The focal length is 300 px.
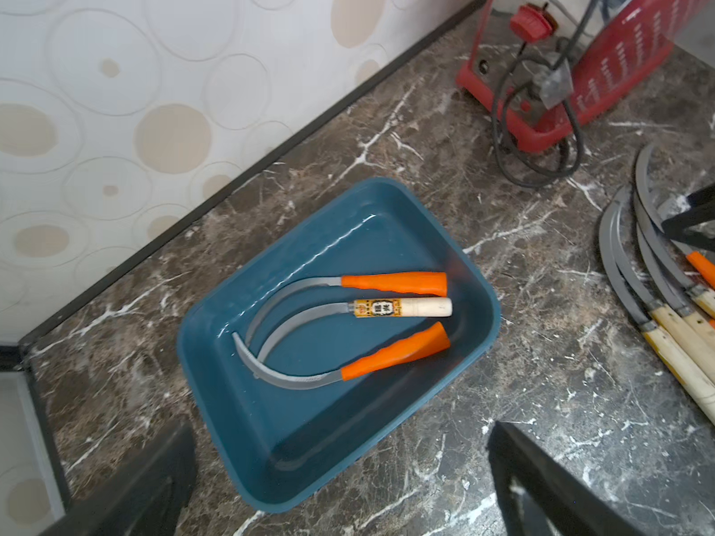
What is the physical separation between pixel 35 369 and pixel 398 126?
682mm

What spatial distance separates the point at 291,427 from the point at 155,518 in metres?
0.344

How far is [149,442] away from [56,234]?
302mm

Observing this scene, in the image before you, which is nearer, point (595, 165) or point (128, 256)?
point (595, 165)

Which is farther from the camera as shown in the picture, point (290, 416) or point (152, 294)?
point (152, 294)

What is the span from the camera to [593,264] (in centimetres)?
42.3

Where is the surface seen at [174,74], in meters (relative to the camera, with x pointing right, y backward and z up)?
(-0.228, -0.360, 0.226)

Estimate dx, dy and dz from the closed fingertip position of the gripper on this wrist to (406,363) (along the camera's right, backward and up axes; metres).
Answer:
(0.067, -0.301, -0.067)

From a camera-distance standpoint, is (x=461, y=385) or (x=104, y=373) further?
(x=104, y=373)

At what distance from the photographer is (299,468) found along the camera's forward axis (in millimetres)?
364

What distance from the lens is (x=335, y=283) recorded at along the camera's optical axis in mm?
429

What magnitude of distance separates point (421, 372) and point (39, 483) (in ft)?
1.935

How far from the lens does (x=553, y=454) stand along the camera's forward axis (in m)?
0.367

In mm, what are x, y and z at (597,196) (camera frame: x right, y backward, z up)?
(342, -448, 96)

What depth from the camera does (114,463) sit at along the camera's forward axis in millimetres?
397

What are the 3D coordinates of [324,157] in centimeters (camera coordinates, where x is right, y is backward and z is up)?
(-5.7, -50.2, 17.4)

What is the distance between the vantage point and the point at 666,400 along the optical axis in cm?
37.4

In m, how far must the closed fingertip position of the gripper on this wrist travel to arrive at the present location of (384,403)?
0.304

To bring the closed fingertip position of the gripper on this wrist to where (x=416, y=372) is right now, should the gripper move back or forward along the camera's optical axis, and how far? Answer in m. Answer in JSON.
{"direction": "forward", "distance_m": 0.292}

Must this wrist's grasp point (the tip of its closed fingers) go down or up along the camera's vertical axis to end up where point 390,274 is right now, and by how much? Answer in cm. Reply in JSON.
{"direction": "up", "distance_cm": 4.2}

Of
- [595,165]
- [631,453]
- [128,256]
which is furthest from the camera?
[128,256]

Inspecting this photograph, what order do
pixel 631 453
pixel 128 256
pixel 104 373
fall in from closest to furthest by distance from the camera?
pixel 631 453 → pixel 104 373 → pixel 128 256

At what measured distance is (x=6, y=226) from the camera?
0.353 meters

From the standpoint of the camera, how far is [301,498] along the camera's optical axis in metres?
0.308

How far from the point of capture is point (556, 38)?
0.352 m

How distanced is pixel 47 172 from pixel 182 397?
0.315 metres

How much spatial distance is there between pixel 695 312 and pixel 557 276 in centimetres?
15.3
